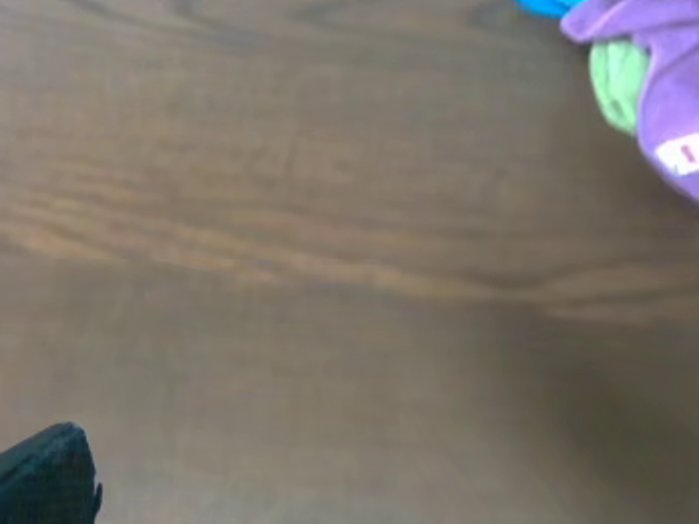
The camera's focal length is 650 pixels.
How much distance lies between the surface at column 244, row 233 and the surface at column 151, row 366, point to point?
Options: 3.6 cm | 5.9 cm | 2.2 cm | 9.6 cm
9.6 cm
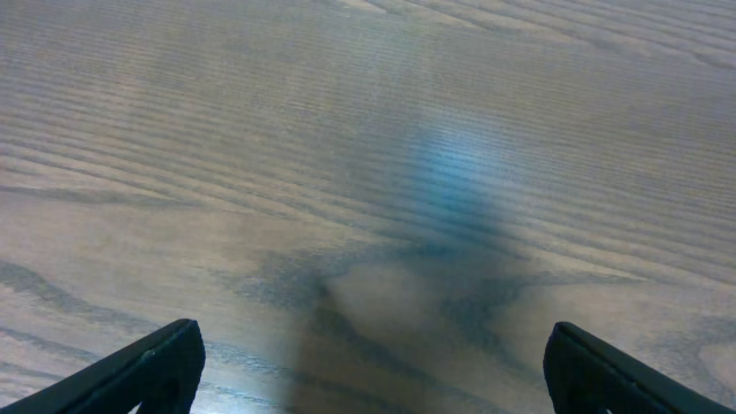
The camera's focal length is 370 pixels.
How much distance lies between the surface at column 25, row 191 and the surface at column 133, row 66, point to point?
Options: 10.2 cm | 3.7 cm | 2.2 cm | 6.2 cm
10.2 cm
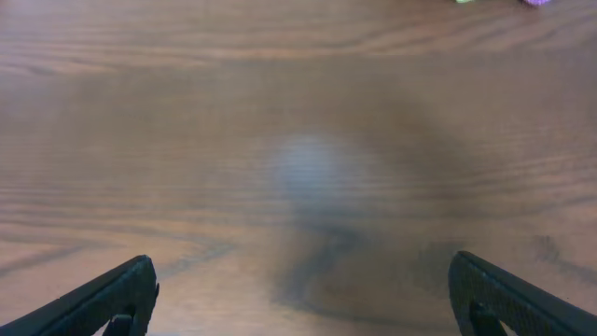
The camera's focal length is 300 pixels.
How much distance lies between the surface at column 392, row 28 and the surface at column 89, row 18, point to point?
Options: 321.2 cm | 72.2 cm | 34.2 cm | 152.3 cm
34.2 cm
